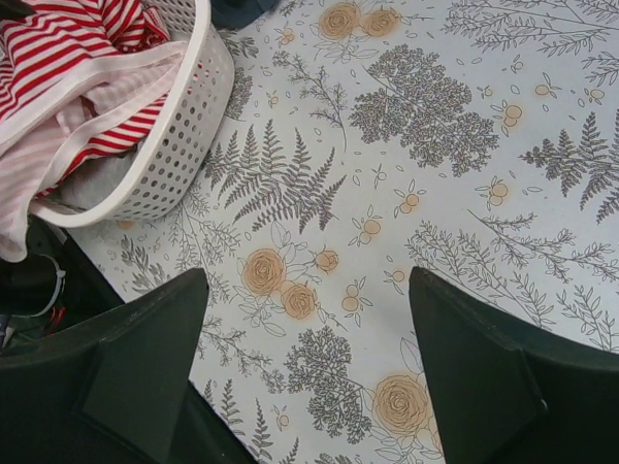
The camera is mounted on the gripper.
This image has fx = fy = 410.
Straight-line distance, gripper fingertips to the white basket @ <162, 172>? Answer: ~9.2 in
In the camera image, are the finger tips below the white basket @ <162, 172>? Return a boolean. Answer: true
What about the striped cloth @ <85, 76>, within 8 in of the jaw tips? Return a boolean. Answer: false
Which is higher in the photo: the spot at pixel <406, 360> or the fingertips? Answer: the fingertips
